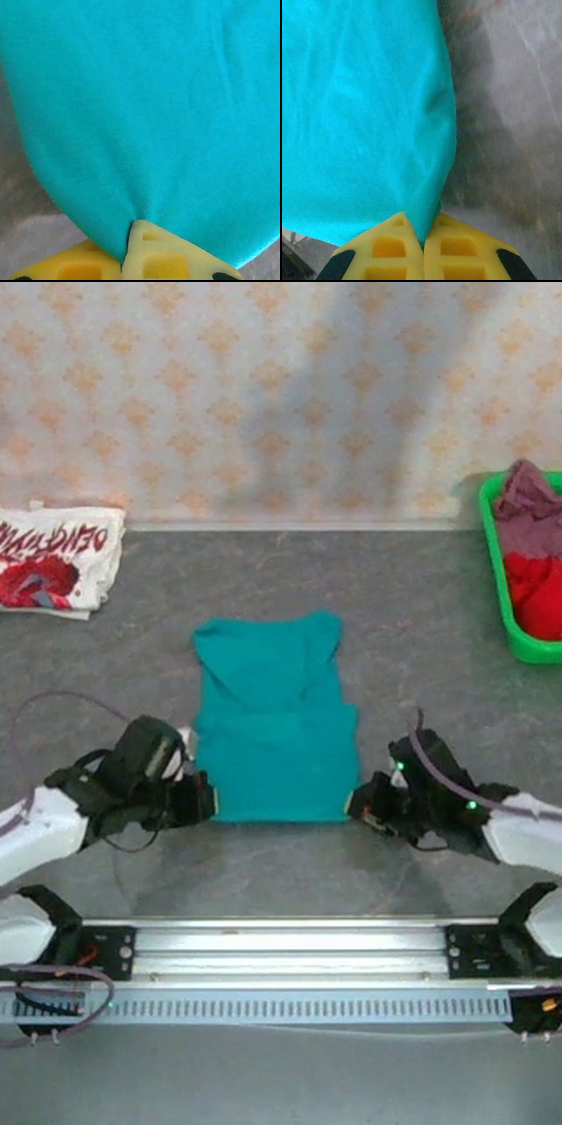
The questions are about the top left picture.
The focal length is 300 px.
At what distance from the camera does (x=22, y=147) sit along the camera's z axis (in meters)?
0.110

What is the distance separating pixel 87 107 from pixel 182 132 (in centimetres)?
5.3

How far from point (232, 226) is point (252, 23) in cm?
10.9

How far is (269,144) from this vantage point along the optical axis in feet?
0.581

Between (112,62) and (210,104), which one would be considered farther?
(210,104)

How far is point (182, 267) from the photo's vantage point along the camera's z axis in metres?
0.071

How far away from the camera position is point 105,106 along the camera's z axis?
112mm

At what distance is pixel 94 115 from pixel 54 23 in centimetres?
3.5

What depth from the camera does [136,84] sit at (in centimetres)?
12.5

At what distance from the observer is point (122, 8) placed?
11.8 centimetres

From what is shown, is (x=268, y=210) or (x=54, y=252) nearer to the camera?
(x=54, y=252)

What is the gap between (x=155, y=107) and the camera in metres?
0.132

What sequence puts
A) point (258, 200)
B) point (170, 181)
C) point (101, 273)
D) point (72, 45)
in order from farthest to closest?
1. point (258, 200)
2. point (170, 181)
3. point (72, 45)
4. point (101, 273)

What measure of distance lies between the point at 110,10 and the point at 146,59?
0.025 metres

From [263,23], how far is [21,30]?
135 millimetres

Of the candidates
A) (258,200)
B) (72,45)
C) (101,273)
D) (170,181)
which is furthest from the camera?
(258,200)

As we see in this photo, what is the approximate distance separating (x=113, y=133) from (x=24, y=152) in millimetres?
35

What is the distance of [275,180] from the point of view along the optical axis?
17.5cm

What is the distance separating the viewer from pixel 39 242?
119 millimetres

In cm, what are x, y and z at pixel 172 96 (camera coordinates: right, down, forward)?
(1.5, -2.0, 13.8)

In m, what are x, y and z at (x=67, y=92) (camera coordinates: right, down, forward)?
(-0.026, -0.017, 0.103)

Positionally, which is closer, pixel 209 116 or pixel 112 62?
pixel 112 62

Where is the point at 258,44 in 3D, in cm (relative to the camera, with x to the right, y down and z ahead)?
(6.6, -5.3, 16.8)
